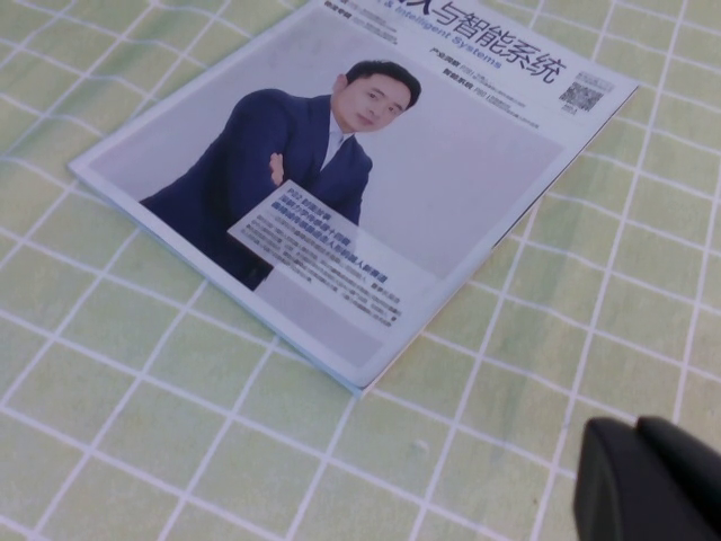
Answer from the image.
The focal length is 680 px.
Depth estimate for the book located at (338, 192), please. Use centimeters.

39.3 cm

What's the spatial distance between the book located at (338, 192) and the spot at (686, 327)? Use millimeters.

201 mm

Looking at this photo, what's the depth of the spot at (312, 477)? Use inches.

12.1 in

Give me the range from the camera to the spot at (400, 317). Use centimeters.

35.3 cm

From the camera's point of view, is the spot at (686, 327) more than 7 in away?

yes

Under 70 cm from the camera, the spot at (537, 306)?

yes

